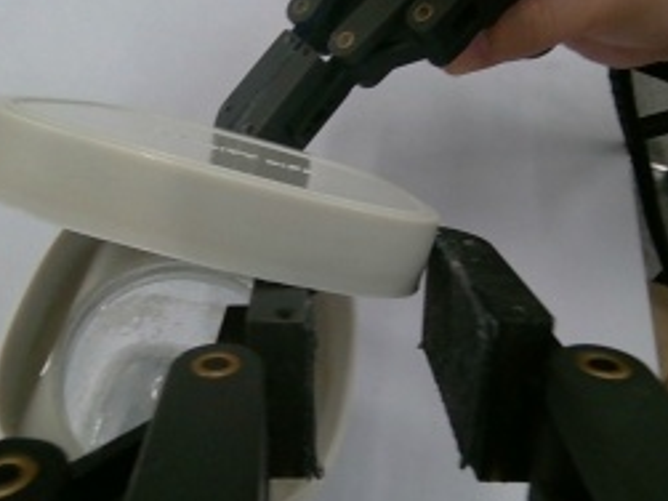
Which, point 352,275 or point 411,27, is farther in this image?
point 411,27

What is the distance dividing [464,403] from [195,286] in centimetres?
6.0

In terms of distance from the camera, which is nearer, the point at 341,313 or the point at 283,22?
the point at 341,313

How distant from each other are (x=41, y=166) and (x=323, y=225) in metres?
0.040

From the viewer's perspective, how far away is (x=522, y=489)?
0.236m

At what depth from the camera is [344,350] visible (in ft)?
0.412

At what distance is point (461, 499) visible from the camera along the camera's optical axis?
0.746 feet

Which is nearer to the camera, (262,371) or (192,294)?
(262,371)

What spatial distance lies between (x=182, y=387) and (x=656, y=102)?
167.7cm

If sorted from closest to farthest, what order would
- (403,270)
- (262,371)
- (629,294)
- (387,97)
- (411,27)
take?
(262,371)
(403,270)
(411,27)
(629,294)
(387,97)

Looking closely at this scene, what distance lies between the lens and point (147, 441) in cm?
5.9

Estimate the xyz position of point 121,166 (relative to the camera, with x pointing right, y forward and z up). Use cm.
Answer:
(-2.8, 7.6, 1.1)

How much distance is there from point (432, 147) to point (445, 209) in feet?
0.131

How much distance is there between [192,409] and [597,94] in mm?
385

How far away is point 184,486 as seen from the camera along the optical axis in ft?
0.176

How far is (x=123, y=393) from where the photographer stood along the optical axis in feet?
0.362

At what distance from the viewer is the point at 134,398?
0.110 metres

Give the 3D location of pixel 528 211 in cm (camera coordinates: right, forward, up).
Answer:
(10.4, 31.5, 2.1)

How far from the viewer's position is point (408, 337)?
0.258m

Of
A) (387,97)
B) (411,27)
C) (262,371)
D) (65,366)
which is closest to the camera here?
(262,371)

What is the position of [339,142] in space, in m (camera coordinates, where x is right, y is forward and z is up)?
(0.002, 0.305, 0.056)

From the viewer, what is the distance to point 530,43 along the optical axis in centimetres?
17.7

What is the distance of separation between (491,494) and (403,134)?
18.5 cm
